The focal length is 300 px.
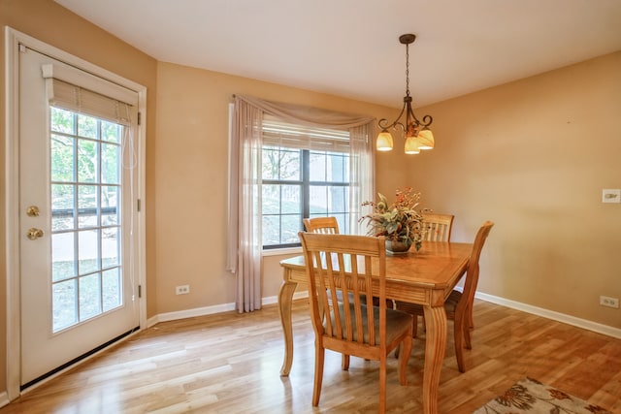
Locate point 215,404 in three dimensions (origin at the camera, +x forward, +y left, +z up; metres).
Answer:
(1.74, 0.55, -1.16)

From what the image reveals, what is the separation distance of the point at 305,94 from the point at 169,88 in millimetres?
1529

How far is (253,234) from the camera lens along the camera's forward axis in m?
3.24

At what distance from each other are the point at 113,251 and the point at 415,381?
99.0 inches

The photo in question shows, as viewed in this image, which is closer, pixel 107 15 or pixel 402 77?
pixel 107 15

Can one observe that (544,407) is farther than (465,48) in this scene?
No

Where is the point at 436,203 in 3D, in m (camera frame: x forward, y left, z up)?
(4.25, -1.80, 0.06)

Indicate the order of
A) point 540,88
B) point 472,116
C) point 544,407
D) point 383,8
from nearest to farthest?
point 544,407
point 383,8
point 540,88
point 472,116

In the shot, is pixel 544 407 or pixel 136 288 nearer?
pixel 544 407

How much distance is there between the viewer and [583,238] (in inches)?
113

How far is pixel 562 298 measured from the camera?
3002mm

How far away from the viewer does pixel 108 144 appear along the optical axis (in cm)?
242

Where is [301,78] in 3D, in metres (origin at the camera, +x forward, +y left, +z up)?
(3.32, 0.10, 1.44)

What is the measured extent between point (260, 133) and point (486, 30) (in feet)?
7.31

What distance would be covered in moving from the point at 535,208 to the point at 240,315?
335cm

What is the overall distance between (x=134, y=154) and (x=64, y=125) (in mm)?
595

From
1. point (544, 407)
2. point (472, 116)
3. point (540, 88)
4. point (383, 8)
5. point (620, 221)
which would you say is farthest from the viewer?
point (472, 116)

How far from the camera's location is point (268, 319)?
3.02m

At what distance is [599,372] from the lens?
2.09 m

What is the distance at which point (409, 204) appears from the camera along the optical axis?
2.31 meters

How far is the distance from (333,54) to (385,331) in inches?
95.3

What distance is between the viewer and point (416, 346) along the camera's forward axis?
2.48 m

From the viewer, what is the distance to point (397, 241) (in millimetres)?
2277
